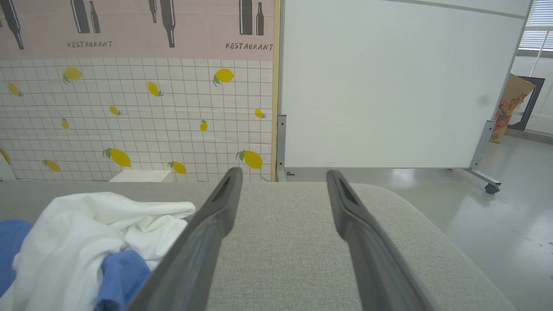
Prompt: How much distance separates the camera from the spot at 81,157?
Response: Maybe 92.3 cm.

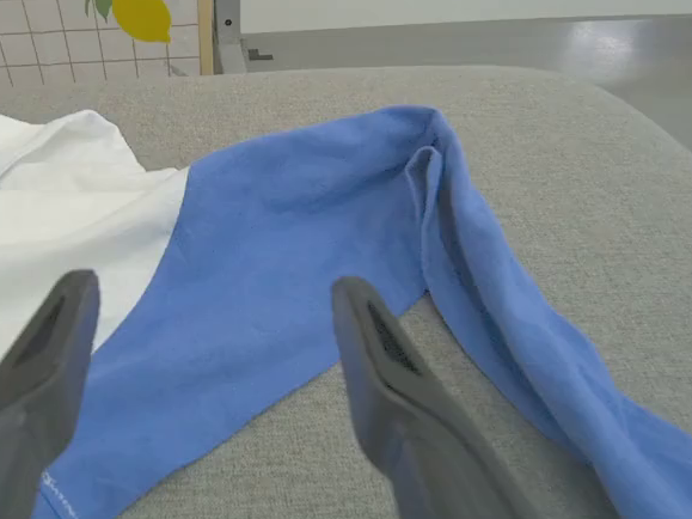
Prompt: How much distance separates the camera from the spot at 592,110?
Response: Maybe 41.9 cm.

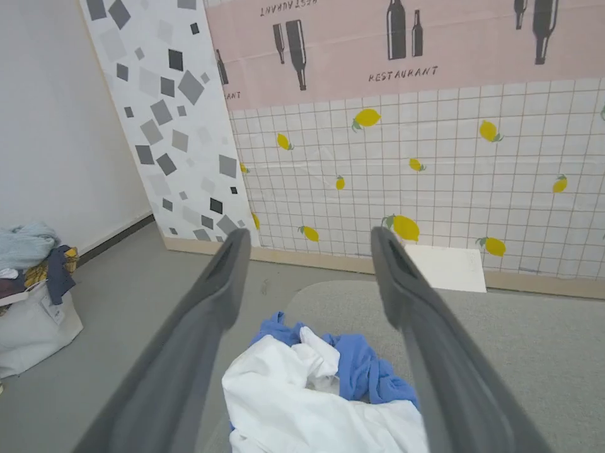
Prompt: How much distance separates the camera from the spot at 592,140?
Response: Maybe 71.1 cm.

